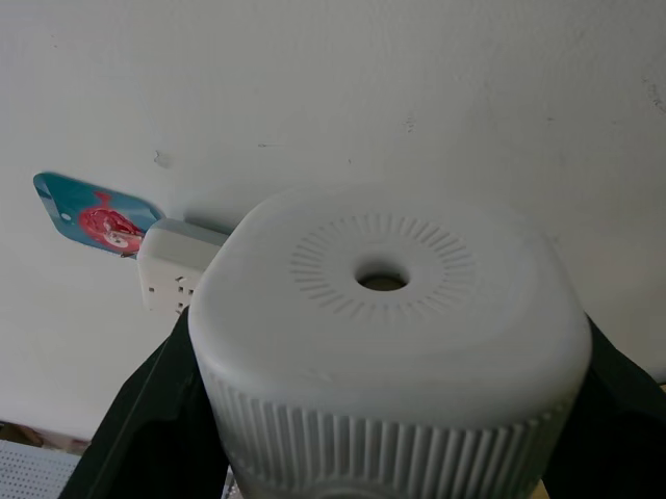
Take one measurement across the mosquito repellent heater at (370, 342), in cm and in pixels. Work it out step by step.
Physical span ≈ 5.9 cm
Edge pixels: (193, 342), (590, 342)
Span in the image = 590 - 193 = 397 px
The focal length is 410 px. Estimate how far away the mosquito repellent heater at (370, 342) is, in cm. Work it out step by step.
Distance from the camera = focal length * physical span / span in the image = 410 * 5.9 / 397 = 6.1 cm
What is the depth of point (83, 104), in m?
0.190
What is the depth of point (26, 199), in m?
0.249
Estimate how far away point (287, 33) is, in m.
0.150
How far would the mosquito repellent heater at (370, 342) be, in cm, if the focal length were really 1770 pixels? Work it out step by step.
Distance from the camera = focal length * physical span / span in the image = 1770 * 5.9 / 397 = 26.3 cm
